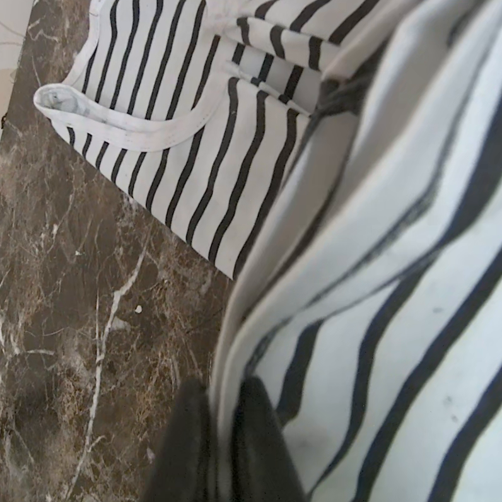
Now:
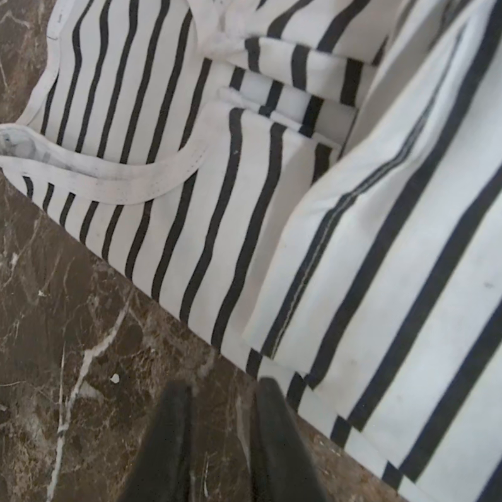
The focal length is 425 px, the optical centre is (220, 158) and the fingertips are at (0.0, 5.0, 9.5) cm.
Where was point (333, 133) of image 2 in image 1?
[304, 102]
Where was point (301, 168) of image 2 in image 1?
[278, 126]
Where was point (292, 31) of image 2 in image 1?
[273, 14]
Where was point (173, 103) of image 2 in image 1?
[188, 71]
